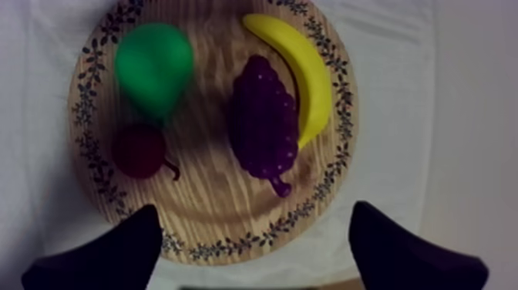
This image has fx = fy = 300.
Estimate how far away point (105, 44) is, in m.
0.224
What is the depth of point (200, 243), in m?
0.287
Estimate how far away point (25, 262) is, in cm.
21.7
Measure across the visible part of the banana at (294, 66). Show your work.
Physical span ≈ 12.4 cm
Edge pixels: (272, 17), (322, 130)
Apparent span = √((322 - 272)² + (130 - 17)²) = 124 px
